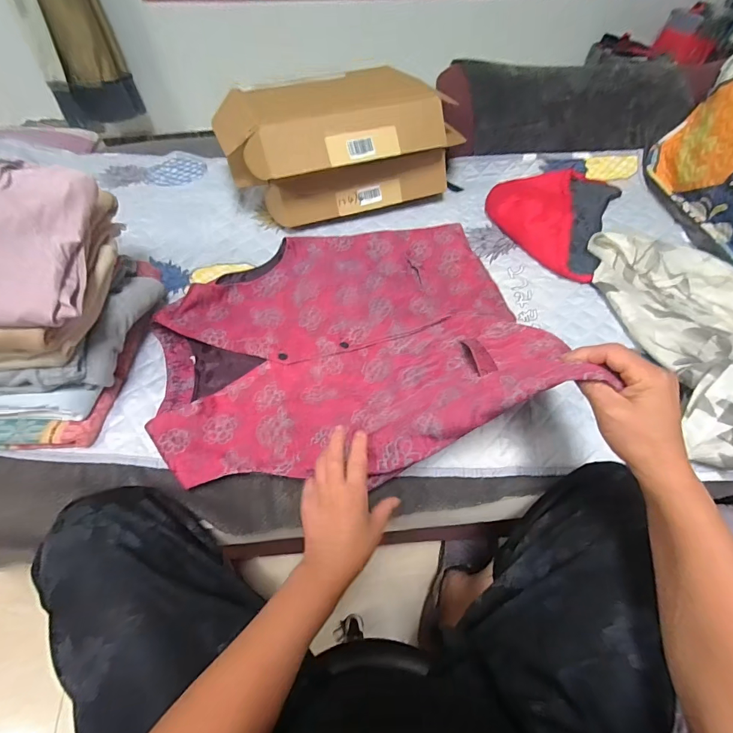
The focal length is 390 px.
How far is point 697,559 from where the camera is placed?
1.013ft

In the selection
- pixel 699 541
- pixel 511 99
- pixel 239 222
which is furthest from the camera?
pixel 511 99

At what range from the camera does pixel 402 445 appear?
1.510 feet

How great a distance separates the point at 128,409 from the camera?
580 millimetres

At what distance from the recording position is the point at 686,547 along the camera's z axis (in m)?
0.315

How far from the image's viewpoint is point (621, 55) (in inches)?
78.31

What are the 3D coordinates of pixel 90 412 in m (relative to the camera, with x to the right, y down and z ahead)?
(-0.393, 0.066, 0.557)

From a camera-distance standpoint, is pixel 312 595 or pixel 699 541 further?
pixel 312 595

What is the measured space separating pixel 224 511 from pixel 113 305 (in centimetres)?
34.4

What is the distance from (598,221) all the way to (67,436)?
1.049m

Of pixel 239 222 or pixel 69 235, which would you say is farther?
pixel 239 222

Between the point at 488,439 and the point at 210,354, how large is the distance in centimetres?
45.2

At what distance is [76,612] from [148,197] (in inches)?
35.05

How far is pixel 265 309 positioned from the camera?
0.692m

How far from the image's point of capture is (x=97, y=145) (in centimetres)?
125.6

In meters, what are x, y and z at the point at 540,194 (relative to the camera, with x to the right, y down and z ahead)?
(0.372, -0.368, 0.835)

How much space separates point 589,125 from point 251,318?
981mm

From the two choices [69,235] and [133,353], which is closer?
[69,235]

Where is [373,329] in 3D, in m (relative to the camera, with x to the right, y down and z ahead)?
(0.013, -0.062, 0.656)

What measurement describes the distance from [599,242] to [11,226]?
929 mm

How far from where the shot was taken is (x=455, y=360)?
521mm

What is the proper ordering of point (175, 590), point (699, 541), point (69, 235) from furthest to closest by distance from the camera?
point (69, 235) → point (175, 590) → point (699, 541)

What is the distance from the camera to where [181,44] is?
6.123ft
